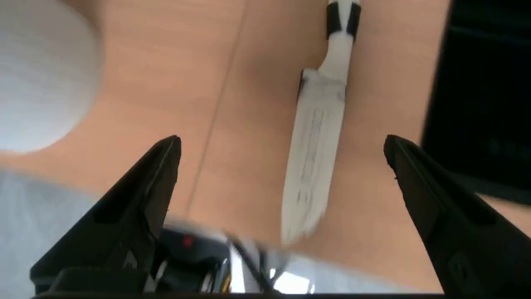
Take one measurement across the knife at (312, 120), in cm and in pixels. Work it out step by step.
Real size: about 3.8 cm
Opposite edges: (296, 118), (341, 125)
Apparent size = sqrt((341 - 296)^2 + (125 - 118)^2) = 46 px
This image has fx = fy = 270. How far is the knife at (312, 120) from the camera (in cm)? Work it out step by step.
Distance = focal length * real size / apparent size = 270 * 3.8 / 46 = 22.3 cm
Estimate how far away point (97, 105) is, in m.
0.30
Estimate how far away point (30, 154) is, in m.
0.31
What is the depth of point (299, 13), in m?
0.27
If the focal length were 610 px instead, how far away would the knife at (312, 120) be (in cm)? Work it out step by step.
Distance = focal length * real size / apparent size = 610 * 3.8 / 46 = 50.4 cm
